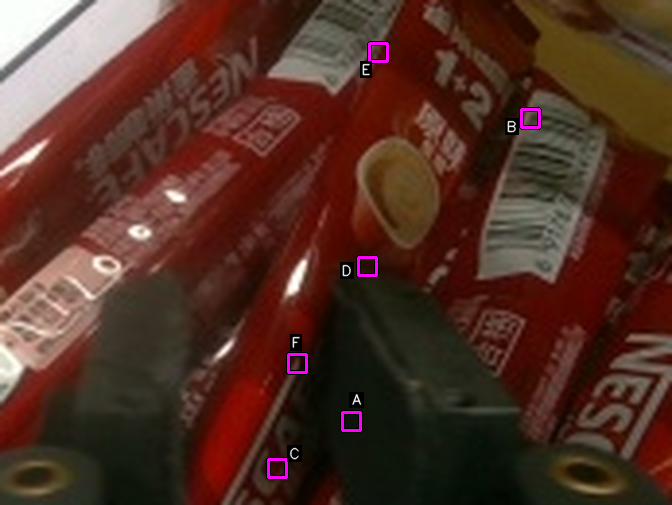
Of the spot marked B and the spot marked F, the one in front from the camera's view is the spot marked F.
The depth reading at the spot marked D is 95 mm.
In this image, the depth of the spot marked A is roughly 84 mm.
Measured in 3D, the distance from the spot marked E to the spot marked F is 60 mm.
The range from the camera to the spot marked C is 85 mm.
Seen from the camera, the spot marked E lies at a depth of 131 mm.
